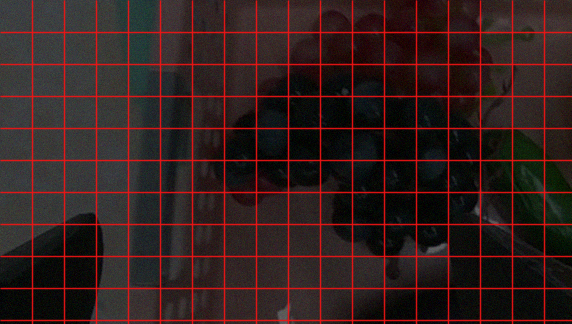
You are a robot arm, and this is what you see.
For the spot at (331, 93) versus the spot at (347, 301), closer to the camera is the spot at (331, 93).
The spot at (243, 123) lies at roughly 0.261 metres from the camera.
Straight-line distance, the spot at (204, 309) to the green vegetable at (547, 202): 0.160 metres.
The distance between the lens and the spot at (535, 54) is 0.294 metres.
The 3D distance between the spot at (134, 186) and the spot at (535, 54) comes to 0.213 metres.
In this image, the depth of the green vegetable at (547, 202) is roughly 0.257 metres.
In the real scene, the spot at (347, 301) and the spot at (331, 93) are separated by 0.114 metres, point to point.
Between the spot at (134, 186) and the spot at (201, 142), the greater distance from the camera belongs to the spot at (134, 186).
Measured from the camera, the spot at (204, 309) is 0.276 metres away.
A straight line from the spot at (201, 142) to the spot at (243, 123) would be 0.020 metres long.
